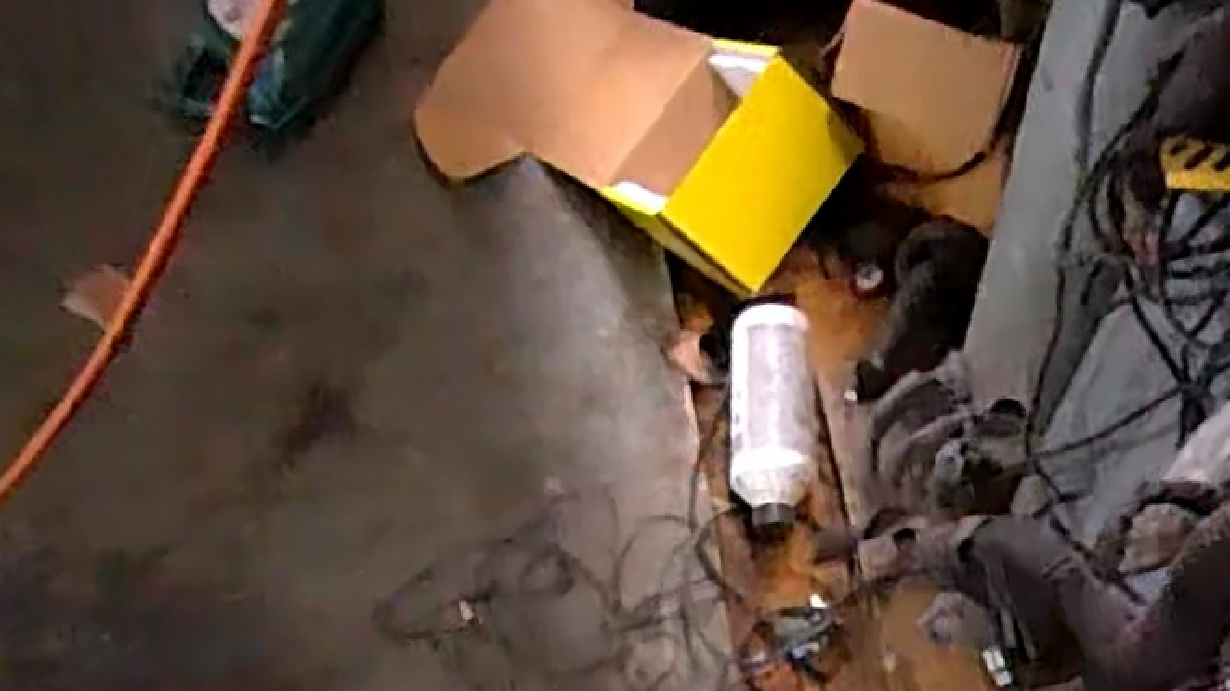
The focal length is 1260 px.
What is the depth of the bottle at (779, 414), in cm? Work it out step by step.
Endpoints: (774, 301), (774, 522)
Actual size ≈ 25.2 cm
Size in pixels = 522 − 301 = 221 px
Depth = focal length × actual size / size in pixels = 1260 × 25.2 / 221 = 143.7 cm
